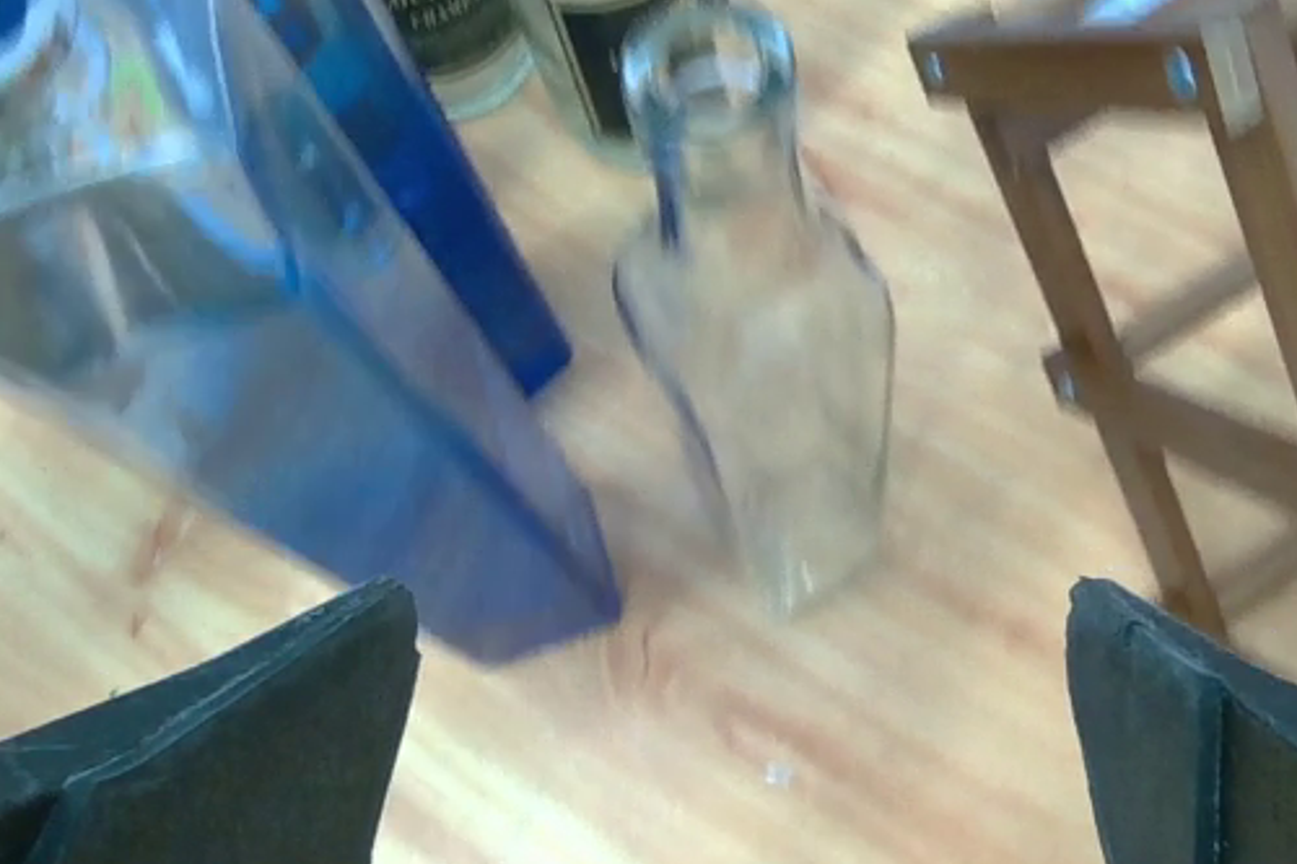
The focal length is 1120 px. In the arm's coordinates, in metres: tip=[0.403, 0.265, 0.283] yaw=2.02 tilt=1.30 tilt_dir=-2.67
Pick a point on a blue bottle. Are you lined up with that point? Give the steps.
Blue bottle: at (141, 245)
Going straight down, the gripper lands at: (813, 832)
Error right in the image ≈ -0.093 m
Error up in the image ≈ 0.056 m
Image right, in the arm's axes = (cos(yaw), sin(yaw)) = (cos(2.02), sin(2.02)) = (-0.434, 0.901)
Image up, in the arm's axes = (-sin(yaw), cos(yaw)) = (-0.901, -0.434)
Move = error right × image right + error up × image up = -0.093 × (-0.434, 0.901) + 0.056 × (-0.901, -0.434) = (-0.010, -0.108) m
Goal = tip + move = (0.403, 0.265) + (-0.010, -0.108) = (0.393, 0.157) m
Distance to move = √((-0.010)² + (-0.108)²) = 0.108 m
Lined up (within 0.02 m)? 0.108 ≥ 0.02, so no
